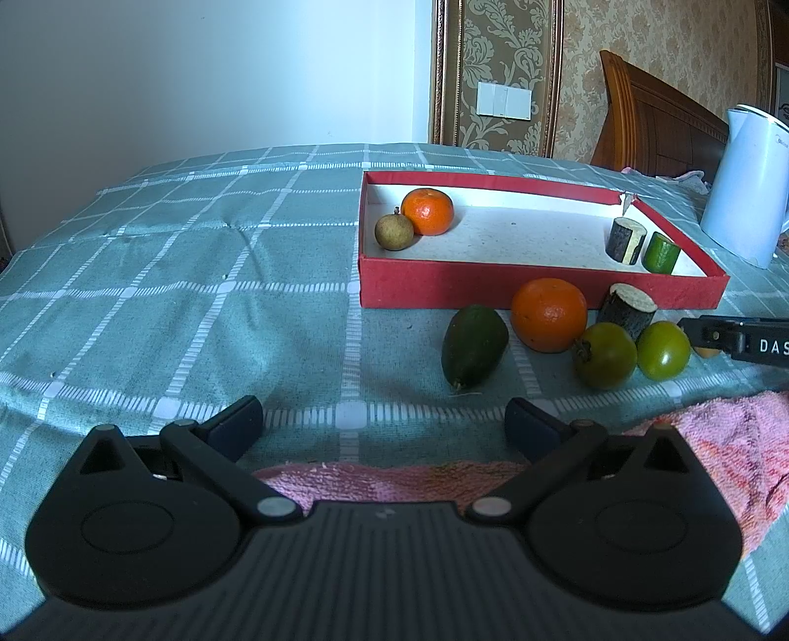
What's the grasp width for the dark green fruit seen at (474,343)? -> 2.9 cm
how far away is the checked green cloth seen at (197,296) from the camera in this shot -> 22.9 cm
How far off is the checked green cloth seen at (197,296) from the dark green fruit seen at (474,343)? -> 18.3 cm
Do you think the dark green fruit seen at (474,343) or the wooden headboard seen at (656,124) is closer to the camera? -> The dark green fruit
